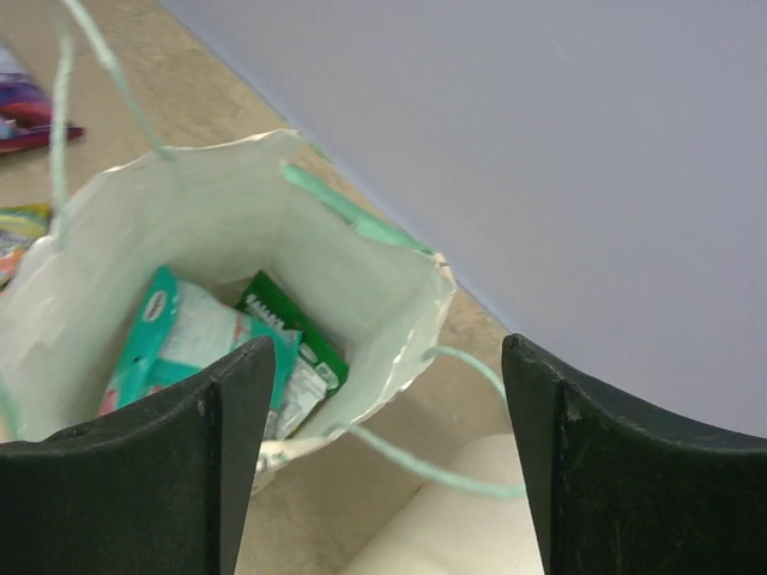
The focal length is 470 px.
| the green packet near (320, 371) range from camera | 0.437 m |
| the teal packet near (185, 330) L/R of the gripper | left |
| finger-to-bag near (224, 212) gap | 0.228 m |
| the green packet near (320, 371) horizontal offset from tool tip | 0.064 m to the left |
